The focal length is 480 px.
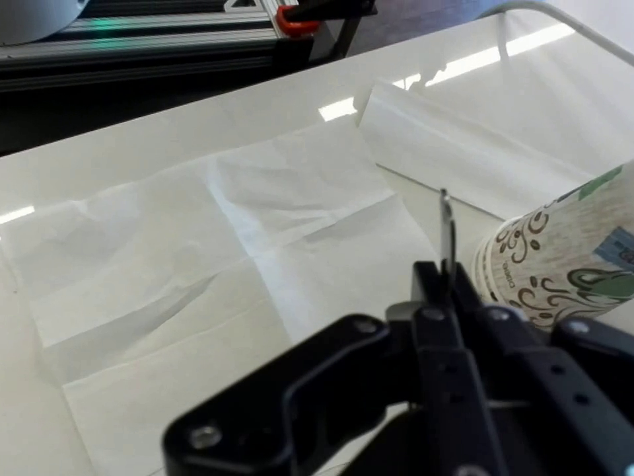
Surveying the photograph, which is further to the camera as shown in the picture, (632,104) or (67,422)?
(632,104)

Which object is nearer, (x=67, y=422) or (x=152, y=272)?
(x=67, y=422)

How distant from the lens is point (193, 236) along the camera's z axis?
29.7 centimetres

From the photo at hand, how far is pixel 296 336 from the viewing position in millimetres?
287

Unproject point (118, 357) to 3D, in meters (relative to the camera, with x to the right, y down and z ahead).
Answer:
(-0.104, 0.063, 0.261)

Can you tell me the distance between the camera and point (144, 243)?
0.947ft

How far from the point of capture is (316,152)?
34.5 cm

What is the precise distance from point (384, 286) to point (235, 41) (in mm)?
276

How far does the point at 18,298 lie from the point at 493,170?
329mm

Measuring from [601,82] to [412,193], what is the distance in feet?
0.88

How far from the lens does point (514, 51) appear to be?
44.8 cm

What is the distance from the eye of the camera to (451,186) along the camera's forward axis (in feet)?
1.19

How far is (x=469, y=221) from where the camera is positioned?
0.35m

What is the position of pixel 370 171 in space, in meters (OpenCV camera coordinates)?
(0.039, -0.048, 0.350)

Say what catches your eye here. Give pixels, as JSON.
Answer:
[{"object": "thin metal handle", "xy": [447, 229]}]

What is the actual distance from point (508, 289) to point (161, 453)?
0.875 feet

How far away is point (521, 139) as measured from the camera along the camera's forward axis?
403mm

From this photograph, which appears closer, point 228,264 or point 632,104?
point 228,264
